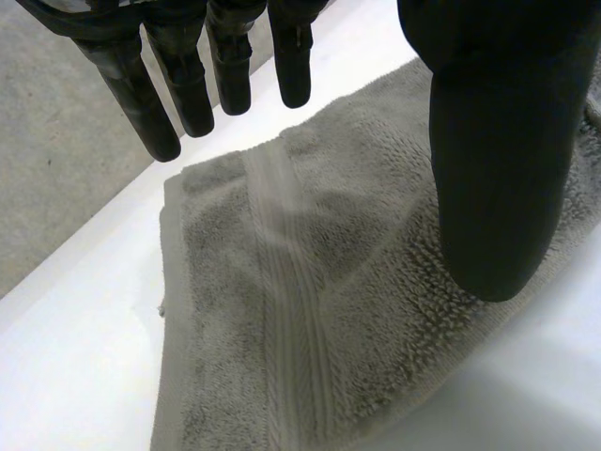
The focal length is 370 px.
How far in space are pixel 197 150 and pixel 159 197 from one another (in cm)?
10.3

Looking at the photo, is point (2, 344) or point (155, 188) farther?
point (155, 188)

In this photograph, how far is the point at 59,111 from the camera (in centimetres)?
54.8

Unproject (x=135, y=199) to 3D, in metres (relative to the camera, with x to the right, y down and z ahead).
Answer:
(-0.247, -0.043, 0.549)

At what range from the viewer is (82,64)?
21.74 inches

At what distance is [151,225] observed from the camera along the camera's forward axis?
45.5 cm

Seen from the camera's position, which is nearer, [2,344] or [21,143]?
[2,344]

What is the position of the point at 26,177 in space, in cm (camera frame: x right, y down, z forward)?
(-40.8, -7.7, 54.2)

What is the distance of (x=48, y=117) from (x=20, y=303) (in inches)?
10.60

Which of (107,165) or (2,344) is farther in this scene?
(107,165)

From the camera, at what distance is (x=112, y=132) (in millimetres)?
594

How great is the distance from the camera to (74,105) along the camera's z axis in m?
0.558

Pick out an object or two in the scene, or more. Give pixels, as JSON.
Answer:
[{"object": "woven band", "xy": [283, 311]}]

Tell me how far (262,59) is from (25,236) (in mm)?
509

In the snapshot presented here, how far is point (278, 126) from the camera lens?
495mm

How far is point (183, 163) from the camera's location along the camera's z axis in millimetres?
562

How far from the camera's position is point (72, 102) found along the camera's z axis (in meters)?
0.555

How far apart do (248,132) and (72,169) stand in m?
0.292
